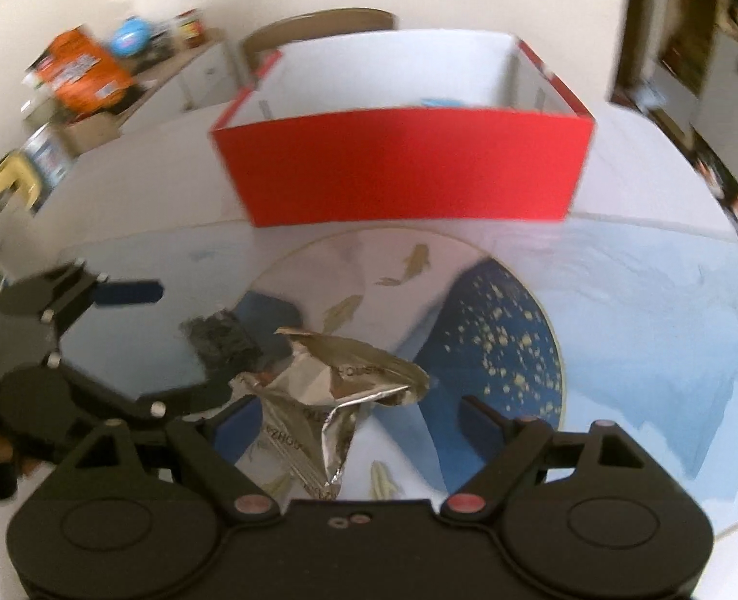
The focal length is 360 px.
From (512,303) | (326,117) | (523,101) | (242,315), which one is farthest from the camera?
(523,101)

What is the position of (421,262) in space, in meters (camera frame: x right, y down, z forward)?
(0.041, -0.029, 0.276)

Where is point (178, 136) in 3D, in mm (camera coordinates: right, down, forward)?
(-305, -269, 481)

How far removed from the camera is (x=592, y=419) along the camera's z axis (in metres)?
0.192

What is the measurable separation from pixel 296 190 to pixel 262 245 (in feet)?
0.200

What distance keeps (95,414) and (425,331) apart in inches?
8.06

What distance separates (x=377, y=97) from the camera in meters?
0.399

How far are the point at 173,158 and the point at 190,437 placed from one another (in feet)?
1.631

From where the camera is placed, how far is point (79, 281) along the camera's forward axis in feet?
0.599

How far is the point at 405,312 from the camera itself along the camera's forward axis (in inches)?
9.95

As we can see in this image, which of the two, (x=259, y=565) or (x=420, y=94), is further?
(x=420, y=94)

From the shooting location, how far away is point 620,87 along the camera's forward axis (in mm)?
1997

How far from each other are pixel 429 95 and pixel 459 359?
334 millimetres

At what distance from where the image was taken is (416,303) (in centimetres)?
25.6

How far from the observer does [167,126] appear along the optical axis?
1.715ft

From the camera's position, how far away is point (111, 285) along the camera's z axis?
0.647ft

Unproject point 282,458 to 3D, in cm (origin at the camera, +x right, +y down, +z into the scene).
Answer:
(-5.0, 9.2, 19.1)

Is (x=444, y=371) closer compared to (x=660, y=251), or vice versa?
(x=444, y=371)

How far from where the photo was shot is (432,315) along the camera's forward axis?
24.9 cm

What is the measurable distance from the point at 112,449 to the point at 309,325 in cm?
19.1

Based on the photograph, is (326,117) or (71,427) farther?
(326,117)

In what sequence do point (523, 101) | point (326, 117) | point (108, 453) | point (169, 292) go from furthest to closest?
point (523, 101)
point (169, 292)
point (326, 117)
point (108, 453)

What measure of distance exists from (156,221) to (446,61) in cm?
38.4
